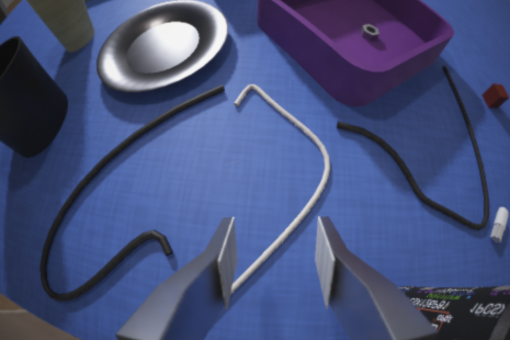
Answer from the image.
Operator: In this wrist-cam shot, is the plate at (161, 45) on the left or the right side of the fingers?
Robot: left
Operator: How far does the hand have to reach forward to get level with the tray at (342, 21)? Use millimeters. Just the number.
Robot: 211
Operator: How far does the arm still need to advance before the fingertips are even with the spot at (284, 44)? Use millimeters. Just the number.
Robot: 165
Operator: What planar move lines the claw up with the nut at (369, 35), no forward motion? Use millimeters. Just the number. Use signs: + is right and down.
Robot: [109, -144]
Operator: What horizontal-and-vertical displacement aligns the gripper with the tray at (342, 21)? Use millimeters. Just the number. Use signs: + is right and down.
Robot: [83, -166]
